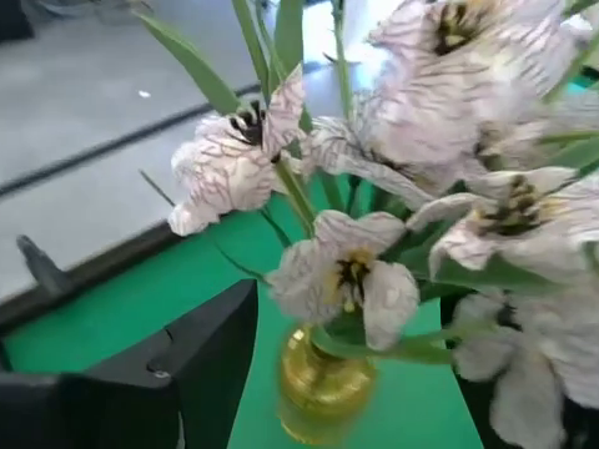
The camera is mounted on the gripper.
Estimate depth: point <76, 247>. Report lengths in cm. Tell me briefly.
Measured from the camera, point <76, 247> is 136.0 cm away.
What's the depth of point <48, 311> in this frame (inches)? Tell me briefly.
The distance between the lens and point <48, 311> is 13.4 in.
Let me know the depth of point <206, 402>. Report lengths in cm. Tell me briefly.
The camera sees point <206, 402> at a depth of 7.2 cm.
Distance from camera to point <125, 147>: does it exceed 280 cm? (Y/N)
N.
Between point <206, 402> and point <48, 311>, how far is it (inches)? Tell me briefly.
The distance separating point <48, 311> and point <206, 402> is roughly 13.2 in.
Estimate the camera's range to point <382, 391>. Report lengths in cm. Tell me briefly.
Point <382, 391> has a depth from the camera of 32.6 cm.
